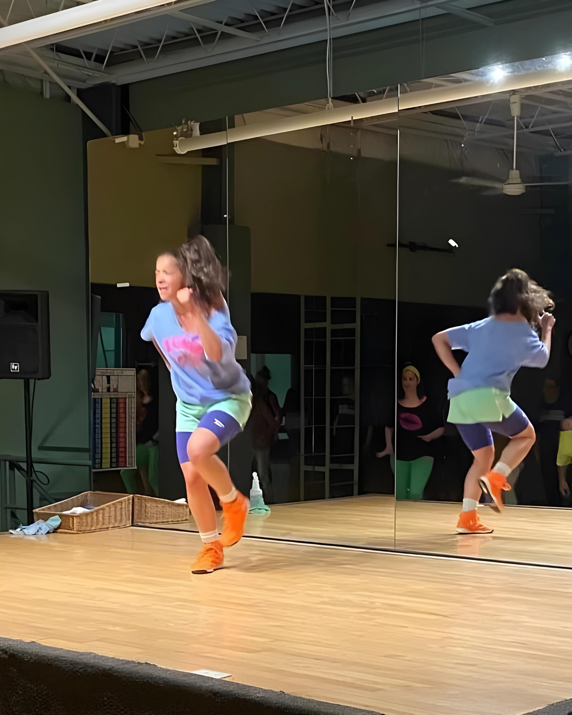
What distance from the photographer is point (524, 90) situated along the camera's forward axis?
5113 millimetres

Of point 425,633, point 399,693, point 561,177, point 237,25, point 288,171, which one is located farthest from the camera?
point 237,25

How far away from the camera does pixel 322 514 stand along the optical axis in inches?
234

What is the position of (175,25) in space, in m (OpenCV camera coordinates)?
(-0.83, -2.51, 7.36)

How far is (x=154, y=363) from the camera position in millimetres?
6652

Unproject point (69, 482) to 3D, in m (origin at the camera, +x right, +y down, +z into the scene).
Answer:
(-1.76, 1.02, 7.94)

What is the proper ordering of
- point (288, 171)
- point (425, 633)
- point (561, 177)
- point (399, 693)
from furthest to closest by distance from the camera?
1. point (288, 171)
2. point (561, 177)
3. point (425, 633)
4. point (399, 693)

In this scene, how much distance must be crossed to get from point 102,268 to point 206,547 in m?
2.54

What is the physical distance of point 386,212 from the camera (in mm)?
5711

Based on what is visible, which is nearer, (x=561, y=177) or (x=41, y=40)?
(x=561, y=177)

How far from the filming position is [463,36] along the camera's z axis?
6277 mm

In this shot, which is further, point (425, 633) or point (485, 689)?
point (425, 633)

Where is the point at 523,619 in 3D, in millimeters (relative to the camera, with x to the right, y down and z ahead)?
(939, 1037, 3863)

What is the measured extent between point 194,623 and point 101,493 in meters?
3.37

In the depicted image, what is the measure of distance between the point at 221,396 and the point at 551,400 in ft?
6.33

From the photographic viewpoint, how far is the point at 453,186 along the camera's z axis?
5.36 meters

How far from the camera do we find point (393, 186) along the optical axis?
567cm

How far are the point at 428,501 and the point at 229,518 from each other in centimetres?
116

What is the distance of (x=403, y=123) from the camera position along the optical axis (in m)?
5.60

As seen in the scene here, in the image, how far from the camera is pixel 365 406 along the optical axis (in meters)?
5.86

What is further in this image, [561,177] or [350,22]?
[350,22]

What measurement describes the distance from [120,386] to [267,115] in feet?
7.07

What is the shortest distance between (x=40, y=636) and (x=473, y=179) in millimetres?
3258
